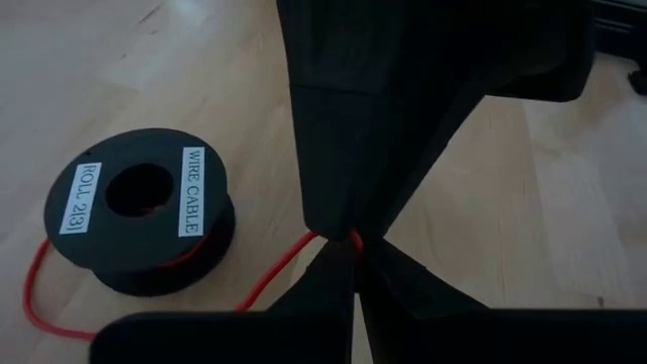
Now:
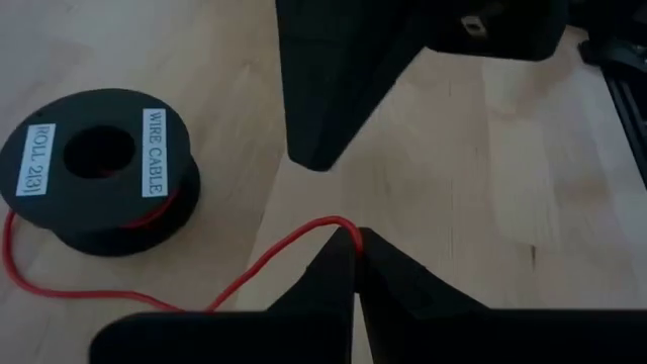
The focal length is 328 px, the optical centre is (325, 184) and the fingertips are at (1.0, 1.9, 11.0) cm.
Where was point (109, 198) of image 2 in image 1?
[146, 237]
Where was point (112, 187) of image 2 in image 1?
[150, 225]
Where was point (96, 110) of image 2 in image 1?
[140, 149]
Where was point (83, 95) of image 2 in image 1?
[129, 134]
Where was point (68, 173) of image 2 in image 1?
[109, 211]
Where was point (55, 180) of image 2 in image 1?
[96, 218]
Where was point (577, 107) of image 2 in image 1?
[634, 140]
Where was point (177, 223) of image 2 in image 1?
[210, 264]
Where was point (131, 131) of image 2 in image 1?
[171, 170]
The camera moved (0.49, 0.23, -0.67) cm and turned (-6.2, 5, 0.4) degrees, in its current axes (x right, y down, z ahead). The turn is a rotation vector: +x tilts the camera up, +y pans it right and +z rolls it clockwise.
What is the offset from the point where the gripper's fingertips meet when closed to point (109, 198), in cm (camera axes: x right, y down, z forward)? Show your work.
Match in image 1: (146, 237)
Lens distortion: small
Corrected for the turn = (146, 237) rotated by (6.2, -5, -0.4) degrees = (110, 204)
Disparity in y = 204 − 198 = 6 px, too small to triangulate
Estimated depth ≈ 12.1 cm
Right of the camera = (x − centre x) × depth / focal length = (109 − 325) × 12.1 / 328 = -8.0 cm
Down from the camera = (y − centre y) × depth / focal length = (198 − 184) × 12.1 / 328 = 0.5 cm
From the fingertips = (right, down, depth) − fingertips = (-8.0, 0.5, 12.1) − (1.0, 1.9, 11.0) = (-9.0, -1.4, 1.1) cm
Between the fingers? no
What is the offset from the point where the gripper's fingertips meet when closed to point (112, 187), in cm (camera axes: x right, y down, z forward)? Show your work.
Match in image 1: (150, 225)
Lens distortion: small
Corrected for the turn = (150, 225) rotated by (6.2, -5, -0.4) degrees = (113, 192)
Disparity in y = 192 − 187 = 5 px, too small to triangulate
Estimated depth ≈ 12.3 cm
Right of the camera = (x − centre x) × depth / focal length = (112 − 325) × 12.3 / 328 = -8.0 cm
Down from the camera = (y − centre y) × depth / focal length = (187 − 184) × 12.3 / 328 = 0.1 cm
From the fingertips = (right, down, depth) − fingertips = (-8.0, 0.1, 12.3) − (1.0, 1.9, 11.0) = (-9.0, -1.8, 1.3) cm
Between the fingers? no
